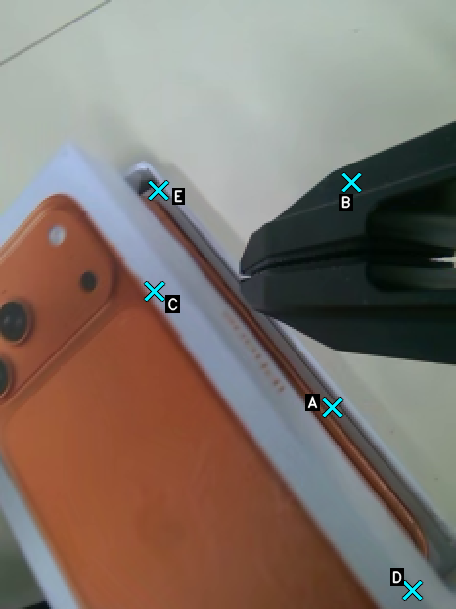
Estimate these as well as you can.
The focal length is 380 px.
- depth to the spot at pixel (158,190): 0.163 m
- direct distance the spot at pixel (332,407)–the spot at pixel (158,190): 0.114 m
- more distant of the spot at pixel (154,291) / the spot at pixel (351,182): the spot at pixel (154,291)
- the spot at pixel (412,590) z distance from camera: 0.094 m
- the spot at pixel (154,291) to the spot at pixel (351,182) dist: 0.073 m
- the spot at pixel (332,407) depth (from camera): 0.132 m
